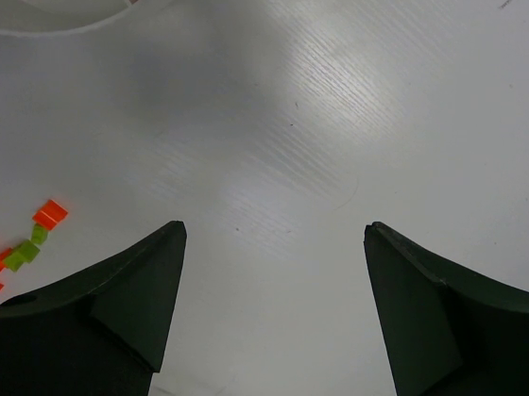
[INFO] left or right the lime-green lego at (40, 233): Left
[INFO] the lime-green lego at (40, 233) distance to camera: 27cm
